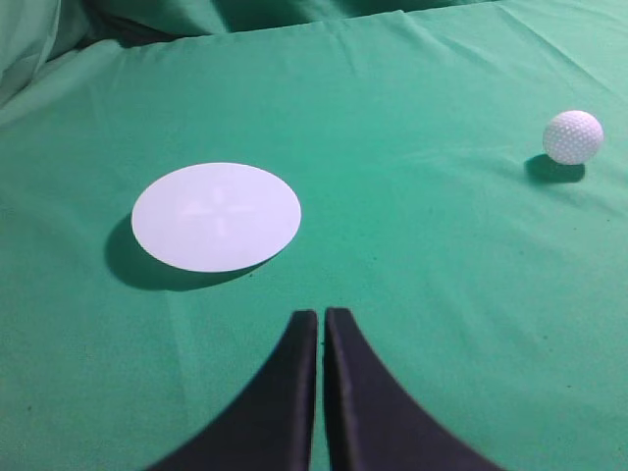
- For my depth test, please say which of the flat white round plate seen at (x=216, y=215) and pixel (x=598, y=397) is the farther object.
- The flat white round plate seen at (x=216, y=215).
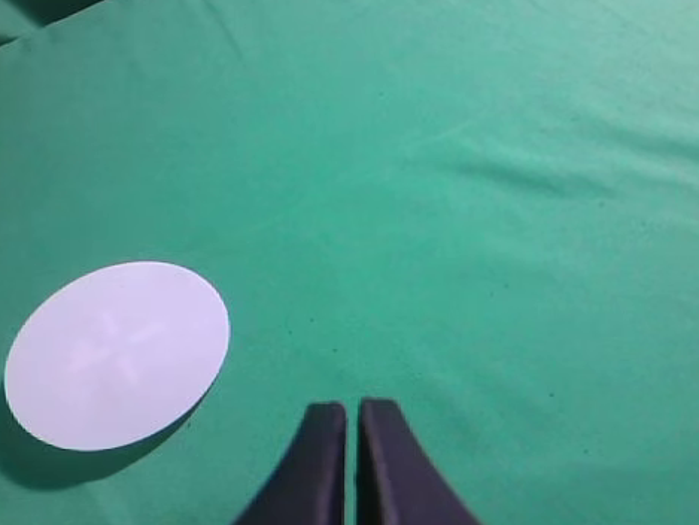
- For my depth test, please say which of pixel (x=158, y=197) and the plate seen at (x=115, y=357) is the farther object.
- Pixel (x=158, y=197).
